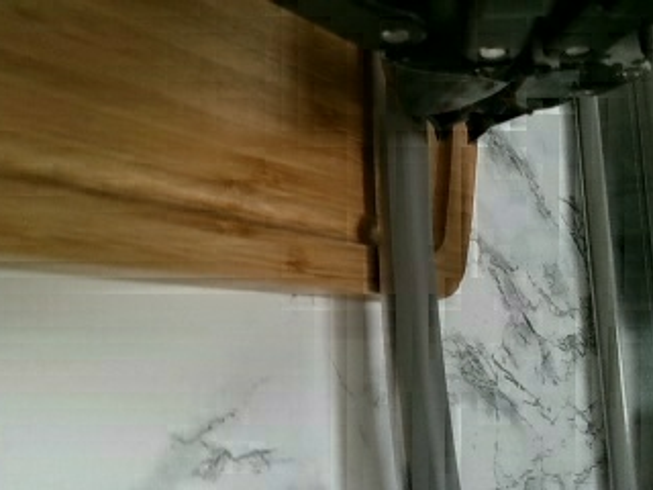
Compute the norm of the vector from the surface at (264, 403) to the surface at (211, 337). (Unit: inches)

1.0

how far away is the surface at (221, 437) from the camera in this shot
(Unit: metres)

0.170

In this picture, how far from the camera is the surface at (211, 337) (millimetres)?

172

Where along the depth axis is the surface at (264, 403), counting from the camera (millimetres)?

181

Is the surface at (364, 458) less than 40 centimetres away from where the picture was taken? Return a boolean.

True

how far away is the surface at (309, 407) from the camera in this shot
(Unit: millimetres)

192

